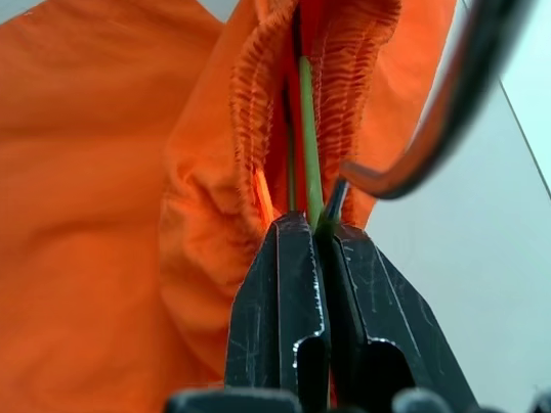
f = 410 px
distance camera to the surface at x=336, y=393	65 mm.
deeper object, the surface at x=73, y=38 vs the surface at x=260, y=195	The surface at x=73, y=38.
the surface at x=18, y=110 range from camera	211 mm.
